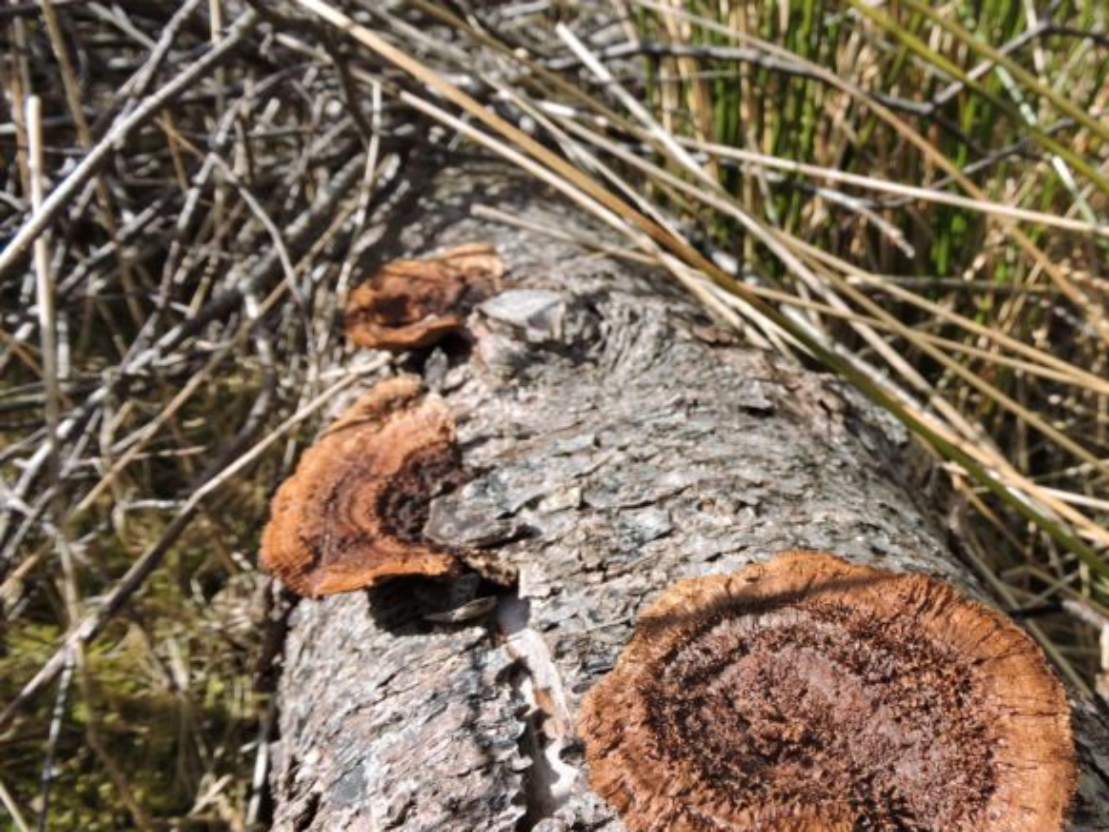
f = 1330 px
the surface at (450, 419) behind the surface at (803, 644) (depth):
108 millimeters
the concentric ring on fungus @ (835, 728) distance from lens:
243 millimeters
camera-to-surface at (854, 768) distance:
238 millimeters
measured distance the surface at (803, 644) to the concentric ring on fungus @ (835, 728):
19 millimeters
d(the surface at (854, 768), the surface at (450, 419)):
173 millimeters
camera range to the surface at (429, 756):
280 millimeters
